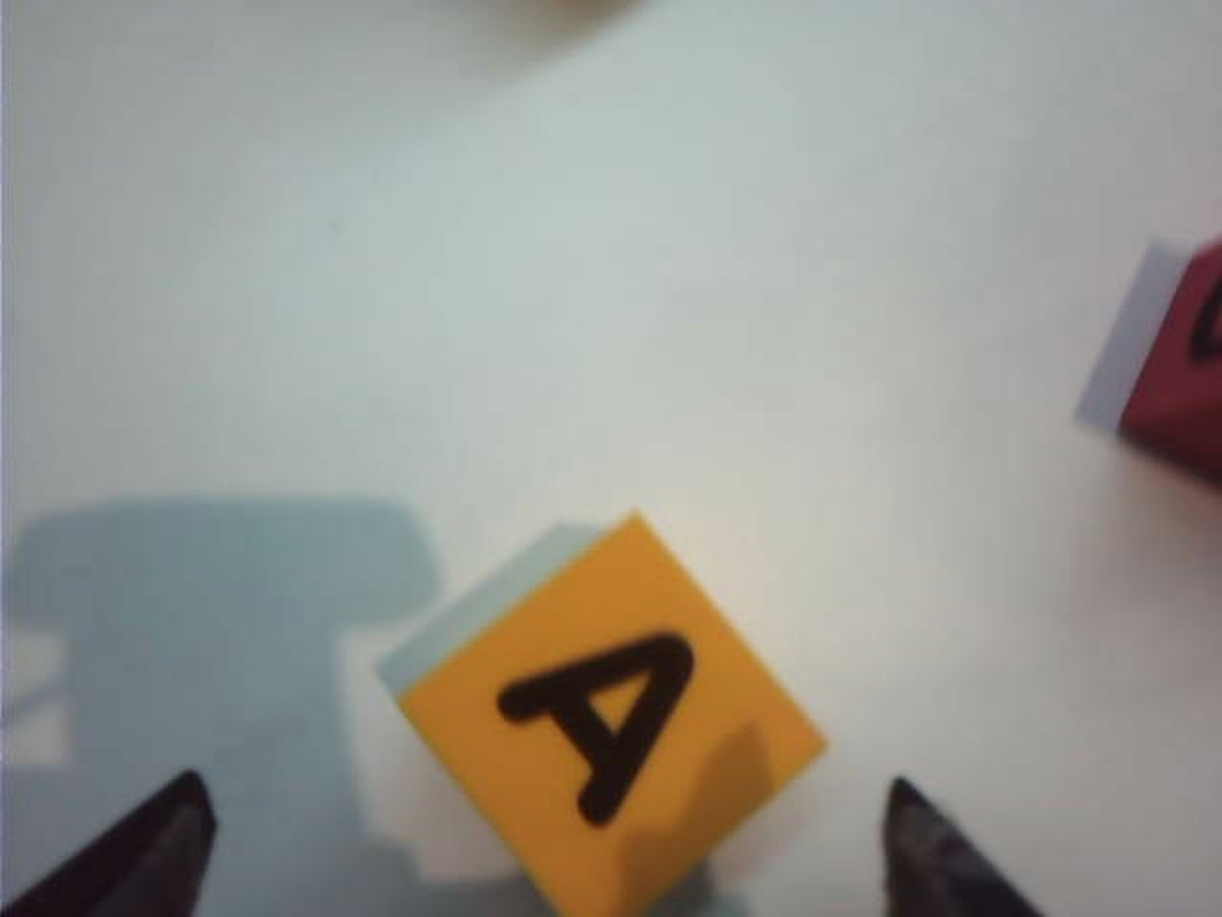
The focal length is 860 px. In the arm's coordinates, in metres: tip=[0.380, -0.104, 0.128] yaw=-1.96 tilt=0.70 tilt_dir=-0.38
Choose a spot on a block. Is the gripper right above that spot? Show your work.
Block: at (608, 742)
Spot straight below the gripper: (567, 755)
Error right in the image ~ 0.006 m
Error up in the image ~ 0.002 m
Image right, in the arm's axes = (cos(yaw), sin(yaw)) = (cos(-1.96), sin(-1.96)) = (-0.379, -0.925)
Image up, in the arm's axes = (-sin(yaw), cos(yaw)) = (0.925, -0.379)
Move = error right * image right + error up * image up = 0.006 * (-0.379, -0.925) + 0.002 * (0.925, -0.379) = (0.000, -0.006) m
Goal = tip + move = (0.380, -0.104) + (0.000, -0.006) = (0.380, -0.110) m
Distance to move = sqrt(0.000**2 + (-0.006)**2) = 0.006 m
Lined up (within 0.02 m)? 0.006 < 0.02, so yes
